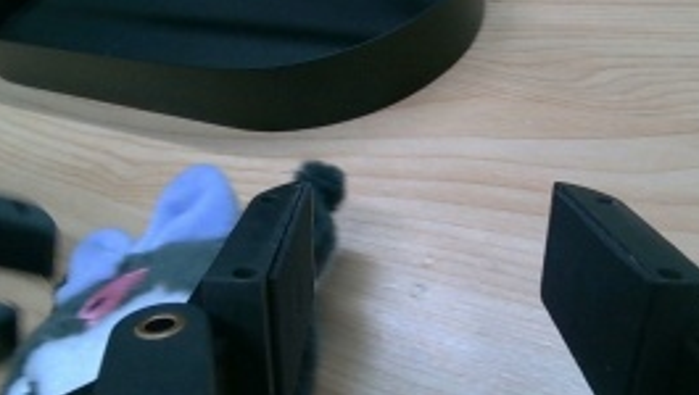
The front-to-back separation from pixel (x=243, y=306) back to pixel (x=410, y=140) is 13 cm.
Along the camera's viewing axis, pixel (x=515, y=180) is 18 cm out.
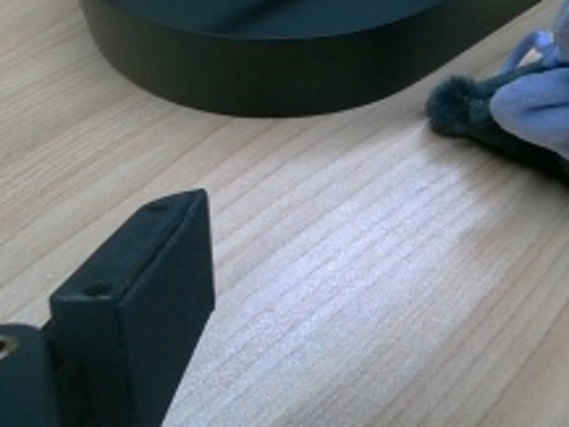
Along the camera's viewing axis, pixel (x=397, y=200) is 16 cm out.
